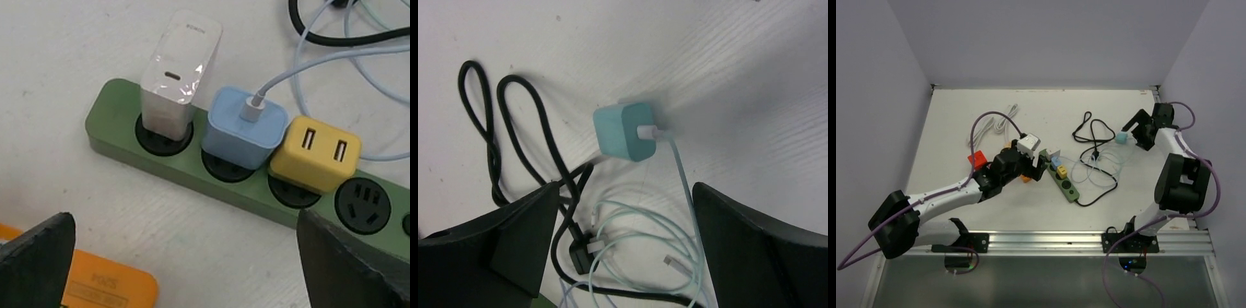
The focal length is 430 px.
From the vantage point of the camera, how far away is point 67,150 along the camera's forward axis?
0.289 m

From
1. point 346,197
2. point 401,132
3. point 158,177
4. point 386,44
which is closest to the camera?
point 346,197

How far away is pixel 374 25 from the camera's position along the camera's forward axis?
0.348 m

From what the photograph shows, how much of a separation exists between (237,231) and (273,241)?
0.98 inches

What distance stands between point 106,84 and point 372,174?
196 mm

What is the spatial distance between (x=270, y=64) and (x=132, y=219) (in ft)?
0.508

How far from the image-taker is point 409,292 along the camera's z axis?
0.256 feet

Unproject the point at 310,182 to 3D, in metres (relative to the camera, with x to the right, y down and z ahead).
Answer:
(0.061, 0.016, 0.246)

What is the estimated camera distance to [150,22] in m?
0.326

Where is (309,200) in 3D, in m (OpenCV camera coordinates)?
(0.064, 0.028, 0.262)

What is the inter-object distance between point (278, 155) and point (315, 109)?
0.316ft

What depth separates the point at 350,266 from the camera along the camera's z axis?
96 millimetres

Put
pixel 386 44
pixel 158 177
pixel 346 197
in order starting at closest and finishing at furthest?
pixel 346 197
pixel 158 177
pixel 386 44

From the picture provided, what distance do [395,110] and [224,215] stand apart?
157mm

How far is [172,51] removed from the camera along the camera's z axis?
0.222 meters

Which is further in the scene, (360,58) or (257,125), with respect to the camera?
(360,58)

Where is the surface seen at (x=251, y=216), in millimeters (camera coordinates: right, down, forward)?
(31, 42, 287)

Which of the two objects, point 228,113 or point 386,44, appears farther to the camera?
point 386,44

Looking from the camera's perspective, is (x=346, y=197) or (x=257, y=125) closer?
(x=257, y=125)

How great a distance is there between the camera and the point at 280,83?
12.64 inches

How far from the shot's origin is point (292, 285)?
276 millimetres

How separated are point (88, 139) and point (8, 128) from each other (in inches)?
2.13

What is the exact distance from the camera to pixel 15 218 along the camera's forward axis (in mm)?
271
